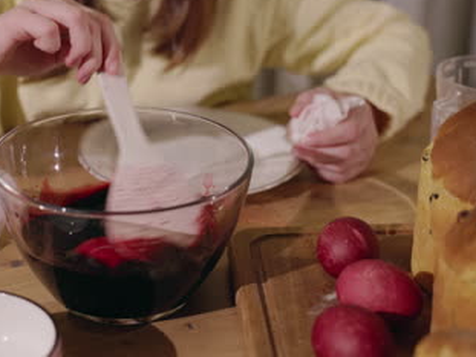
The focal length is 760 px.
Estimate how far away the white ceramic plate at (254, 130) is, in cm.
81.5
